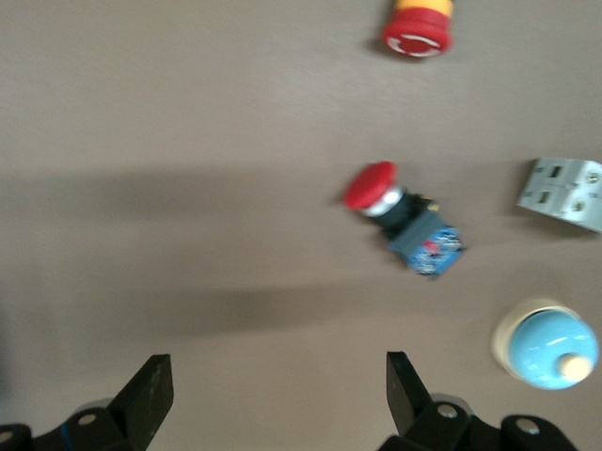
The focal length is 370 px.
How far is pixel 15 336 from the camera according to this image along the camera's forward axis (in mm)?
244

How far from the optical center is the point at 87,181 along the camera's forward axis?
22.5 cm

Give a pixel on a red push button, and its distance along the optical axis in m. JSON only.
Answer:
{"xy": [404, 216], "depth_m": 0.223}

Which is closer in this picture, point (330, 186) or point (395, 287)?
point (330, 186)

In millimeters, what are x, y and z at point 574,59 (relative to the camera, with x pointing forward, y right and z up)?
(235, 177, 109)

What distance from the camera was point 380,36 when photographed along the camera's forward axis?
22.0 cm

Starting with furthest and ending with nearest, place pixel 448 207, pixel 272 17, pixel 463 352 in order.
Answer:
pixel 463 352, pixel 448 207, pixel 272 17

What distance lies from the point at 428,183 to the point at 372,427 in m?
0.198

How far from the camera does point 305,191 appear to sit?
0.785 ft

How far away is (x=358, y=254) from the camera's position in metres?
0.254

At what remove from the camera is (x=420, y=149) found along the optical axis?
0.789ft

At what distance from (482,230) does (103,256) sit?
26.0 cm

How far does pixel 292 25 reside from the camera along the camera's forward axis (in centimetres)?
21.4

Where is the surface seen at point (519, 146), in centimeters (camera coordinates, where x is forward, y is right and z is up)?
(24.6, 14.7, 5.5)

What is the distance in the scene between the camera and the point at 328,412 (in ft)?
0.931

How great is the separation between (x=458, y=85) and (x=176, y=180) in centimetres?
19.0

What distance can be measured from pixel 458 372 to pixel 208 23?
30.4 centimetres

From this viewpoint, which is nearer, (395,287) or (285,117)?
(285,117)
